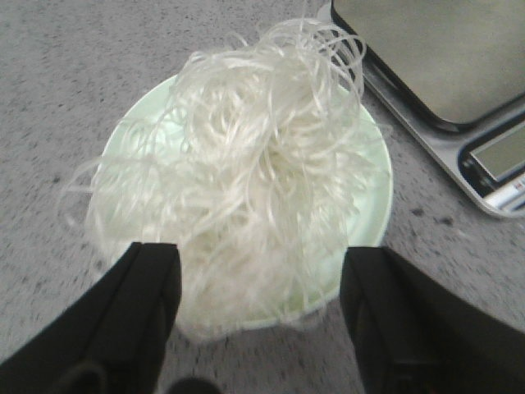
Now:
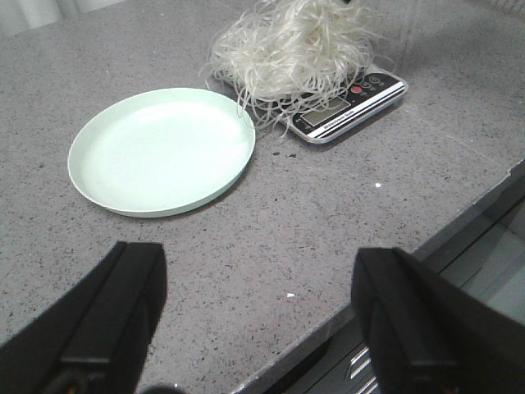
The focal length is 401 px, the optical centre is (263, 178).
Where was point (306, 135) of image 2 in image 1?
[482, 199]
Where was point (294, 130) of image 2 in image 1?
[460, 182]
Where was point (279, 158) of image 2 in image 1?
[423, 224]
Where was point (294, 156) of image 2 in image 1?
[448, 223]
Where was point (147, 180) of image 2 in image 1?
hidden
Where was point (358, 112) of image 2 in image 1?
out of view
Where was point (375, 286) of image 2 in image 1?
on the gripper
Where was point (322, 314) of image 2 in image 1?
out of view
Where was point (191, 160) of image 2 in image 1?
hidden
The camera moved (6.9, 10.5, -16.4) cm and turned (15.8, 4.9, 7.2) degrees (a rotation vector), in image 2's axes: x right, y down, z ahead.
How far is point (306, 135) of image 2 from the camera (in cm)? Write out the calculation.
Match in image 1: (482, 199)
Lens distortion: small
Corrected for the turn = (482, 199) rotated by (-15.8, -4.9, -7.2) degrees = (455, 284)
Parallax in x = 455 - 306 = 149 px
Pixels from centre = 455 - 263 = 192 px
Depth = (focal length * move right - pixels from centre * move ahead) / parallax = (401 * 6.9 - 192 * (-16.4)) / 149 = (2766.9 - (-3148.8)) / 149 = 5915.7 / 149 = 39.7 cm
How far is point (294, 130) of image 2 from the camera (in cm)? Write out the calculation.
Match in image 1: (460, 182)
Lens distortion: small
Corrected for the turn = (460, 182) rotated by (-15.8, -4.9, -7.2) degrees = (430, 270)
Parallax in y = 270 - 130 = 140 px
Pixels from centre = 270 - 178 = 92 px
Depth = (focal length * move down - pixels from centre * move ahead) / parallax = (401 * 10.5 - 92 * (-16.4)) / 140 = (4210.5 - (-1508.8)) / 140 = 5719.3 / 140 = 40.9 cm
